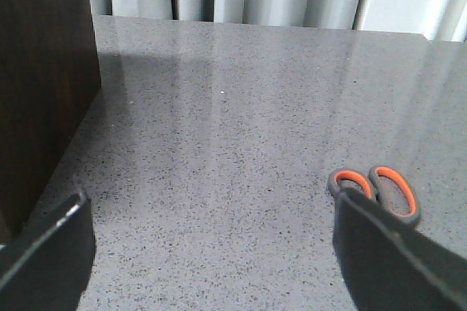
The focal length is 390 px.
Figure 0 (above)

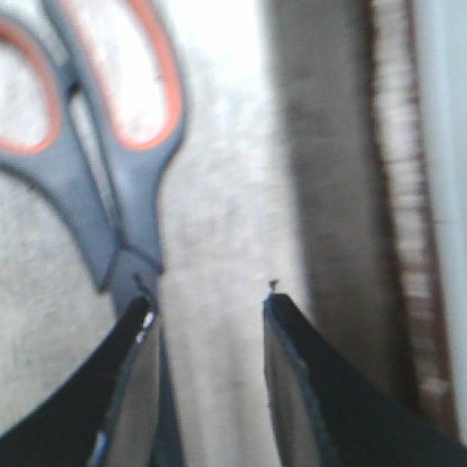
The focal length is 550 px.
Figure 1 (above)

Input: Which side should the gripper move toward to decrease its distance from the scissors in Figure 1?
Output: left
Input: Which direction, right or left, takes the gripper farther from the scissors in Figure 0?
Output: left
